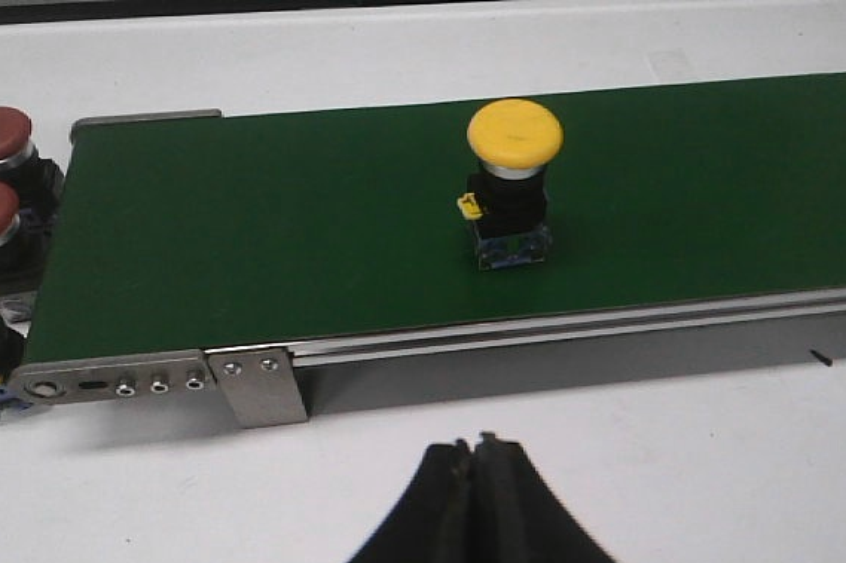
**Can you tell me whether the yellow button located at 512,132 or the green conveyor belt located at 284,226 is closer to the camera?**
the yellow button

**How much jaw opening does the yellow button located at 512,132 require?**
3.8 cm

